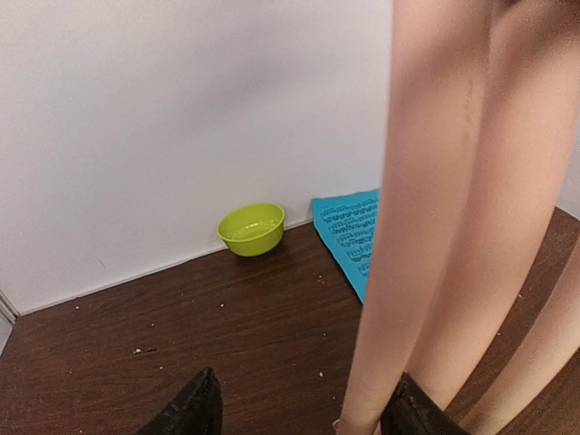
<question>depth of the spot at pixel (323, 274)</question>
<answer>About 42.8 centimeters</answer>
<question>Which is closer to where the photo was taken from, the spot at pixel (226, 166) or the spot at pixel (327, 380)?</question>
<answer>The spot at pixel (327, 380)</answer>
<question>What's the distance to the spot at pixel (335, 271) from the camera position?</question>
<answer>About 42.8 centimeters</answer>
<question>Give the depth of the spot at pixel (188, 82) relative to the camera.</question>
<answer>About 41.7 centimeters</answer>
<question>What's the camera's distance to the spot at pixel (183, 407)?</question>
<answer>About 6.7 centimeters</answer>
